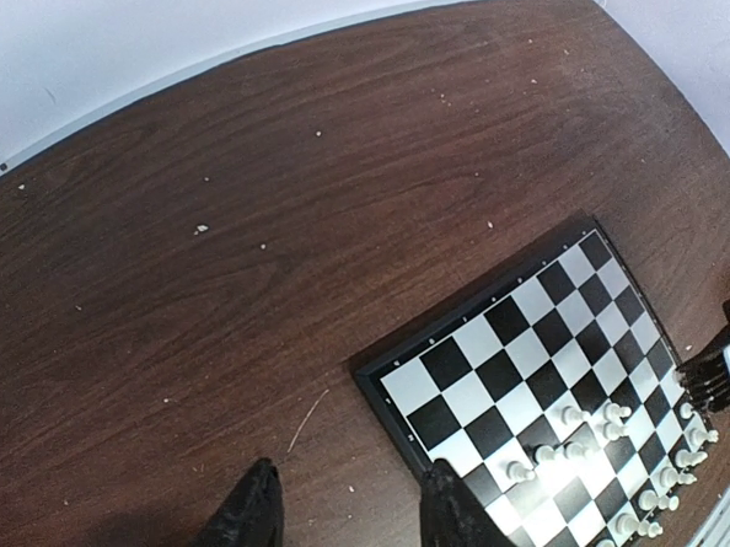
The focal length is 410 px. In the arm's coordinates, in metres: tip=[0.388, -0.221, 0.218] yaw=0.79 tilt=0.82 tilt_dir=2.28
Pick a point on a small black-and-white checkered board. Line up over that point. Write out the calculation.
Small black-and-white checkered board: at (474, 392)
Going straight down, the gripper lands at: (326, 444)
Offset right in the picture ≈ 0.110 m
Offset up in the picture ≈ 0.037 m
Picture right, in the arm's axes = (cos(yaw), sin(yaw)) = (cos(0.79), sin(0.79)) = (0.704, 0.710)
Picture up, in the arm's axes = (-sin(yaw), cos(yaw)) = (-0.710, 0.704)
Move = offset right × picture right + offset up × picture up = 0.110 × (0.704, 0.710) + 0.037 × (-0.710, 0.704) = (0.051, 0.104) m
Goal = tip + move = (0.388, -0.221) + (0.051, 0.104) = (0.439, -0.117) m
Distance to move = √(0.051² + 0.104²) = 0.116 m
Already lined up (within 0.02 m)? 0.116 ≥ 0.02, so no
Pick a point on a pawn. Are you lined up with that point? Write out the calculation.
Pawn: at (518, 472)
Going straight down, the gripper lands at: (326, 444)
Offset right in the picture ≈ 0.145 m
Offset up in the picture ≈ -0.028 m
Picture right, in the arm's axes = (cos(yaw), sin(yaw)) = (cos(0.79), sin(0.79)) = (0.704, 0.710)
Picture up, in the arm's axes = (-sin(yaw), cos(yaw)) = (-0.710, 0.704)
Move = offset right × picture right + offset up × picture up = 0.145 × (0.704, 0.710) + (-0.028) × (-0.710, 0.704) = (0.122, 0.083) m
Goal = tip + move = (0.388, -0.221) + (0.122, 0.083) = (0.510, -0.138) m
Distance to move = √(0.122² + 0.083²) = 0.148 m
Lined up (within 0.02 m)? 0.148 ≥ 0.02, so no
